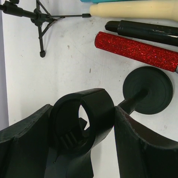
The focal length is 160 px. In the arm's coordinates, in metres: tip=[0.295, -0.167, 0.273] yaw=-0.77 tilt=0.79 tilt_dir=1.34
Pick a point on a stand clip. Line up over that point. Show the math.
Stand clip: at (99, 104)
Going straight down, the gripper lands at: (83, 109)
Error right in the picture ≈ 0.021 m
Error up in the picture ≈ 0.010 m
Picture right, in the arm's axes = (cos(yaw), sin(yaw)) = (cos(-0.77), sin(-0.77)) = (0.718, -0.696)
Picture up, in the arm's axes = (-sin(yaw), cos(yaw)) = (0.696, 0.718)
Move = error right × picture right + error up × picture up = 0.021 × (0.718, -0.696) + 0.010 × (0.696, 0.718) = (0.022, -0.007) m
New position = tip + move = (0.295, -0.167) + (0.022, -0.007) = (0.317, -0.174) m
Distance to move = √(0.022² + (-0.007)²) = 0.023 m
Lined up before moving (within 0.02 m)? 0.023 ≥ 0.02, so no
